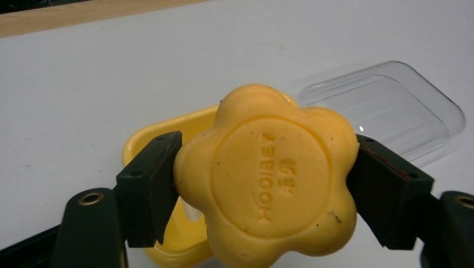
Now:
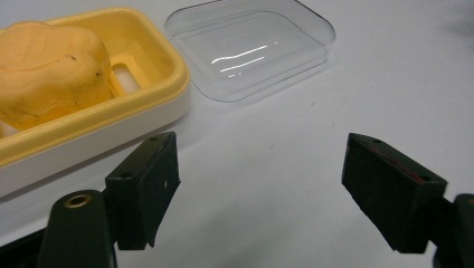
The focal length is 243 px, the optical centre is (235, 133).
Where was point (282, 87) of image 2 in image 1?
hidden
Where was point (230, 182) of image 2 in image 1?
out of view
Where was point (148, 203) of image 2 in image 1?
on the gripper
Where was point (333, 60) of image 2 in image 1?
[454, 142]
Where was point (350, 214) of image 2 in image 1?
out of view
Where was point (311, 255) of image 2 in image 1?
out of view
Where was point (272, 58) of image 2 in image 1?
[391, 135]
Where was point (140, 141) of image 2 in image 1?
hidden
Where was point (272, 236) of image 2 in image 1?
out of view
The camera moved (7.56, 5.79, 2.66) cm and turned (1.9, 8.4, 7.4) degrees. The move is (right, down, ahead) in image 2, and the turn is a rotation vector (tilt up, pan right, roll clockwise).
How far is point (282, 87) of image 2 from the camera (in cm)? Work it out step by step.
Match in image 1: hidden, so can't triangulate
Depth by eye ≈ 18.7 cm
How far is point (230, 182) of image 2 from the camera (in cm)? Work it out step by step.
Match in image 1: out of view, so can't triangulate
Depth by eye ≈ 13.6 cm
